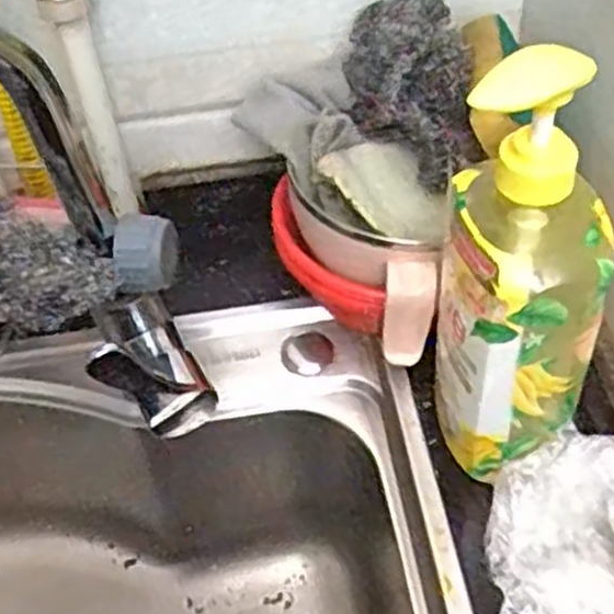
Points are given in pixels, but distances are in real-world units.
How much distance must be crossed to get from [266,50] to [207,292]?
0.672ft

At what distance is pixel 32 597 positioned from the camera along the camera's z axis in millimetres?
702

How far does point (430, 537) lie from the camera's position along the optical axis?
0.493 m

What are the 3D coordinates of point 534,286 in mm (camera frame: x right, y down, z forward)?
(104, -9, 386)

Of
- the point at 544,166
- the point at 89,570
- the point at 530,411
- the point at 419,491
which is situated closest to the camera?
the point at 544,166

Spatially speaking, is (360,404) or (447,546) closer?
(447,546)

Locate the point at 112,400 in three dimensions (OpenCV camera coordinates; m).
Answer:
(-0.135, 0.065, 0.585)

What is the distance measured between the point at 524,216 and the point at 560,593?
211 mm

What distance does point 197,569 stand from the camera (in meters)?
0.688

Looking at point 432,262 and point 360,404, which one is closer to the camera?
point 432,262

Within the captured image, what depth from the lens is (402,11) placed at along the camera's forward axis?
1.758ft

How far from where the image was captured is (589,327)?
1.348 feet

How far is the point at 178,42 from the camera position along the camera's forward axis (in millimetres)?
579

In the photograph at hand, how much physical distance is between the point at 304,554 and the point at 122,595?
15.3cm

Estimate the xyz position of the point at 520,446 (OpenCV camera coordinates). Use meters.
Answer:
(0.122, 0.080, 0.487)

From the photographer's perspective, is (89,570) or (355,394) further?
(89,570)

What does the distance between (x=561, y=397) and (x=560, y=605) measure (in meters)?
0.112

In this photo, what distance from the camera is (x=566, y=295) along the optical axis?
1.287 feet

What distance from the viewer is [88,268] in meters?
0.441

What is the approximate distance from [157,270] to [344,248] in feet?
0.423

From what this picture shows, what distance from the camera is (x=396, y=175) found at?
56.8 centimetres

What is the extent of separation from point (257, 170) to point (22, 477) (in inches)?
12.57

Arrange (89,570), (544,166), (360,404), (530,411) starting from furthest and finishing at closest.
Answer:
(89,570) > (360,404) > (530,411) > (544,166)
